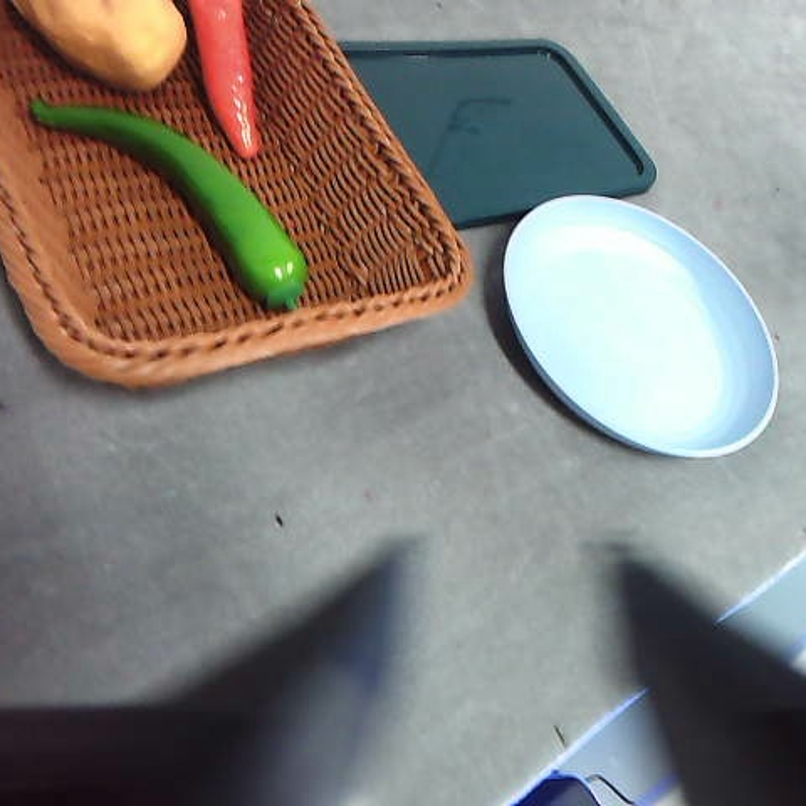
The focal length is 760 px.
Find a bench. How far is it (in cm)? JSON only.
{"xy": [380, 487], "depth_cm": 36.8}
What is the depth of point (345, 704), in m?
0.088
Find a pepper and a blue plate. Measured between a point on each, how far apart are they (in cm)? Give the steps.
Pepper: at (187, 178), depth ≈ 37.4 cm
Blue plate: at (638, 328), depth ≈ 50.2 cm
Difference in the image plane ≈ 25.0 cm
Depth difference = 50.2 − 37.4 = 12.8 cm
Straight-line distance = √(difference in the image plane² + depth difference²) = √(25.0² + 12.8²) = 28.1 cm
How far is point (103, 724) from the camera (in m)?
0.056
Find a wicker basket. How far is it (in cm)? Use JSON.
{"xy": [61, 286], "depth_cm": 29.6}
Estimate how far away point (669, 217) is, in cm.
58.4
